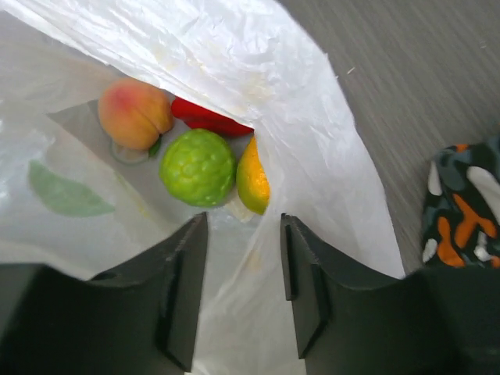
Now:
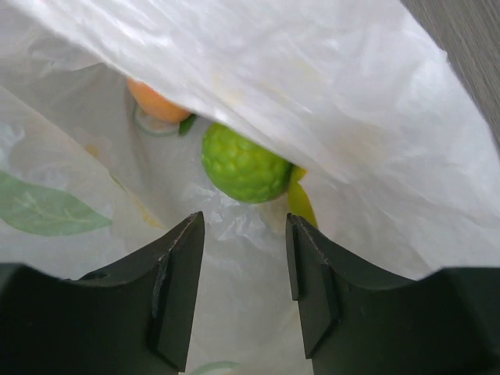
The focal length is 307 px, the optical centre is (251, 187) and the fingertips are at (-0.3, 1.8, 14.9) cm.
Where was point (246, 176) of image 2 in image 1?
[203, 181]
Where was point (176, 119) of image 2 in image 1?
[145, 145]
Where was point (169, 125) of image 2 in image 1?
[140, 153]
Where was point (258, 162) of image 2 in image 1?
[214, 165]
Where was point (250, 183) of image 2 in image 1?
[207, 184]
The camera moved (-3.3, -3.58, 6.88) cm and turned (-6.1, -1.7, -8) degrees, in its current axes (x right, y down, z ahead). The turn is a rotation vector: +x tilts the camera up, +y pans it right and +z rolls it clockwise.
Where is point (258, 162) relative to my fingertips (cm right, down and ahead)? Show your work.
Same point in image 1: (214, 165)
Lens distortion: small
Without the rotation = (214, 165) rotated by (6.1, 1.7, 8) degrees = (228, 128)
Disparity in y = 128 - 162 = -34 px
Pixels from centre = 128 - 187 = -59 px
Depth = (focal length * move down - pixels from centre * move ahead) / disparity = (307 * (-3.58) - (-59) * 6.88) / (-34) = (-1099.06 - (-405.92)) / (-34) = -693.14 / (-34) = 20.4 cm
Right of the camera = (x - centre x) * depth / focal length = (258 - 251) * 20.4 / 307 = 0.5 cm
Down from the camera = (y - centre y) * depth / focal length = (162 - 187) * 20.4 / 307 = -1.7 cm
From the fingertips = (right, down, depth) - fingertips = (0.5, -1.7, 20.4) - (-0.3, 1.8, 14.9) = (0.8, -3.5, 5.5) cm
Between the fingers? no
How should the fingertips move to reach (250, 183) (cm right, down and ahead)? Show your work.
Same point in image 1: (207, 184)
Lens distortion: small
Without the rotation = (207, 184) rotated by (6.1, 1.7, 8) degrees = (219, 146)
Disparity in y = 146 - 183 = -37 px
Pixels from centre = 146 - 187 = -41 px
Depth = (focal length * move down - pixels from centre * move ahead) / disparity = (307 * (-3.58) - (-41) * 6.88) / (-37) = (-1099.06 - (-282.08)) / (-37) = -816.98 / (-37) = 22.1 cm
Right of the camera = (x - centre x) * depth / focal length = (250 - 251) * 22.1 / 307 = -0.1 cm
Down from the camera = (y - centre y) * depth / focal length = (183 - 187) * 22.1 / 307 = -0.3 cm
From the fingertips = (right, down, depth) - fingertips = (-0.1, -0.3, 22.1) - (-0.3, 1.8, 14.9) = (0.2, -2.1, 7.2) cm
Between the fingers? no
